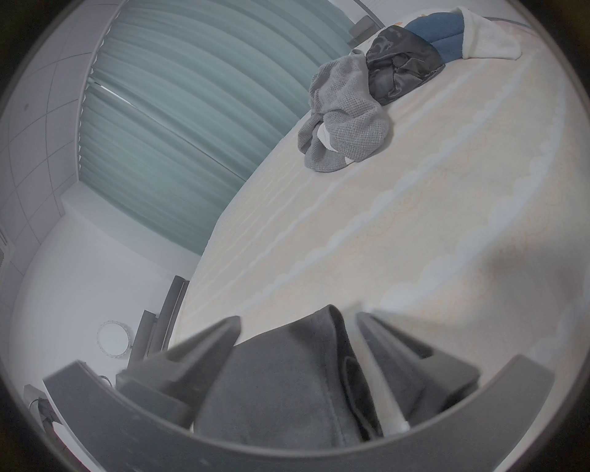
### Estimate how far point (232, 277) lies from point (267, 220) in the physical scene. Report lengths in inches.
5.9 inches.

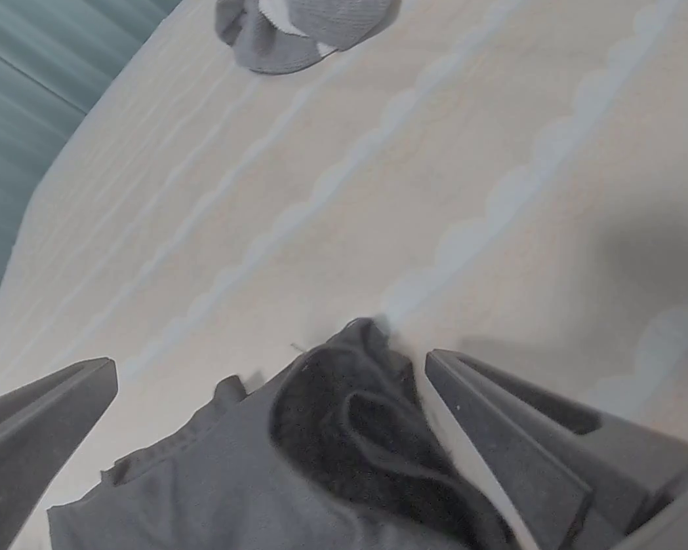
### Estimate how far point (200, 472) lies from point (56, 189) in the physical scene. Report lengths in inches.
35.8 inches.

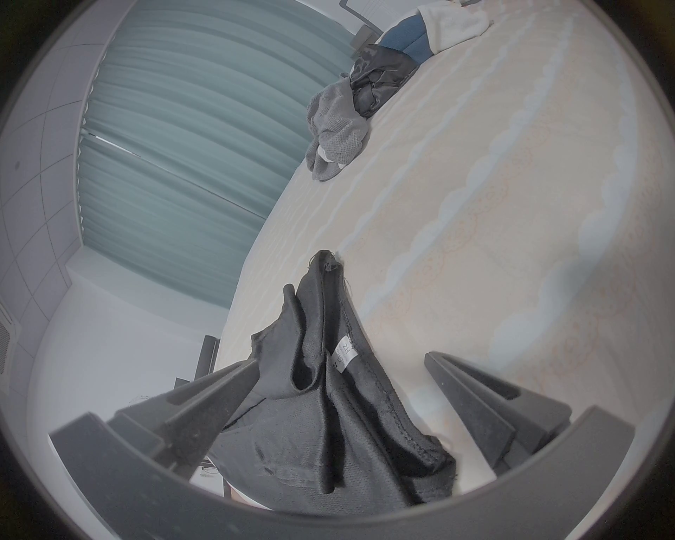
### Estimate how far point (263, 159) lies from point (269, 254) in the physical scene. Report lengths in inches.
47.2 inches.

